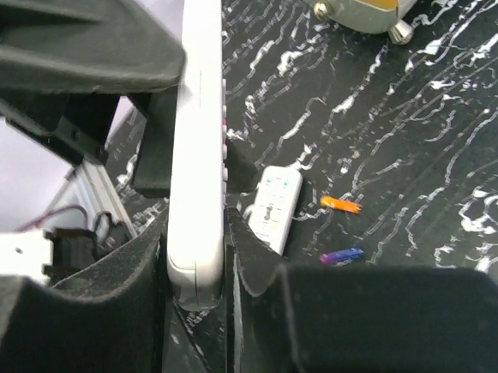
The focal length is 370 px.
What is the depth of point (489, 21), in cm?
38.0
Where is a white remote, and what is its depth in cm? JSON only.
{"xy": [279, 186], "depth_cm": 44.4}
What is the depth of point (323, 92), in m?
0.477
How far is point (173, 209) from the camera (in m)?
0.112
